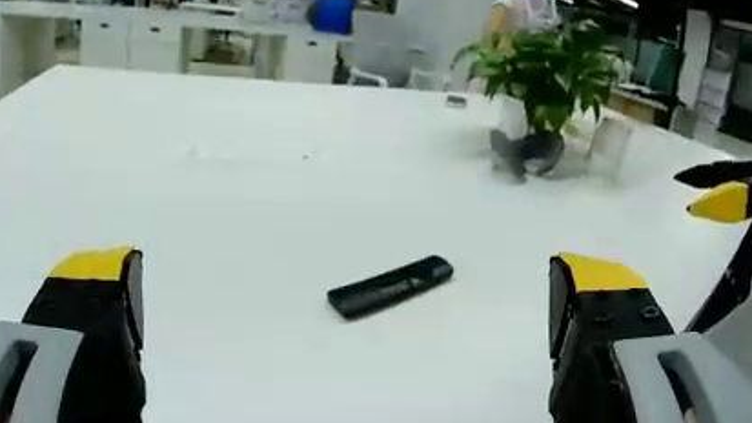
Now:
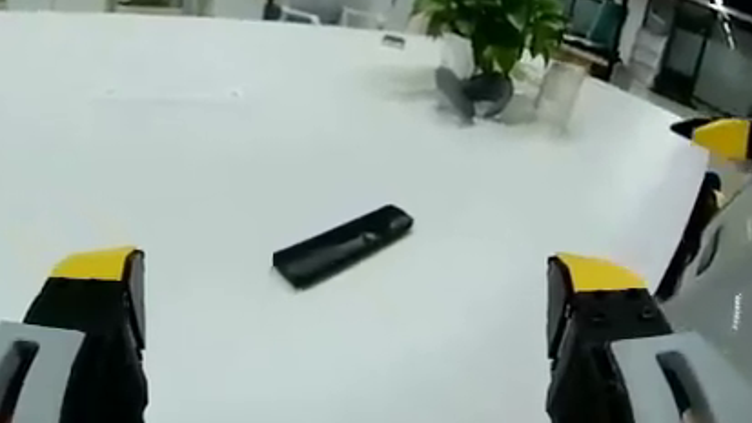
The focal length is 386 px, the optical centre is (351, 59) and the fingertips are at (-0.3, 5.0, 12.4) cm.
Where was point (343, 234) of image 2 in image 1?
[390, 278]
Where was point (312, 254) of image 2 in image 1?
[362, 293]
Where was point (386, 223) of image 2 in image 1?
[430, 270]
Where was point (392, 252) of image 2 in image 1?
[434, 296]
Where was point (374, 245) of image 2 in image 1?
[417, 288]
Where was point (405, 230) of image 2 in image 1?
[446, 277]
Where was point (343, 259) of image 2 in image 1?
[388, 299]
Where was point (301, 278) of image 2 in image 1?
[350, 312]
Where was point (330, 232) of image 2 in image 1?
[380, 276]
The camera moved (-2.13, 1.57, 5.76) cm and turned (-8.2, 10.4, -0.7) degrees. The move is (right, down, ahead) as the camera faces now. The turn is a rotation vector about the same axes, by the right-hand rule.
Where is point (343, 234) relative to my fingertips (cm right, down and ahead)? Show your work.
Same point in image 1: (390, 278)
Lens distortion: too large to triangulate
Estimated depth ≈ 32.7 cm
Right of the camera ≈ -0.7 cm
Down from the camera ≈ 15.9 cm
Offset = (right, down, depth) − fingertips = (-0.7, 15.9, 32.7) − (-0.3, 5.0, 12.4) = (-0.4, 10.9, 20.3) cm
Is that point where the fingertips would close? no
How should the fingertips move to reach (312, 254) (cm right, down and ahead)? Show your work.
Same point in image 1: (362, 293)
Lens distortion: too large to triangulate
Estimated depth ≈ 29.6 cm
Right of the camera ≈ -3.3 cm
Down from the camera ≈ 16.4 cm
Offset = (right, down, depth) − fingertips = (-3.3, 16.4, 29.6) − (-0.3, 5.0, 12.4) = (-3.0, 11.4, 17.2) cm
Is that point where the fingertips would close? no
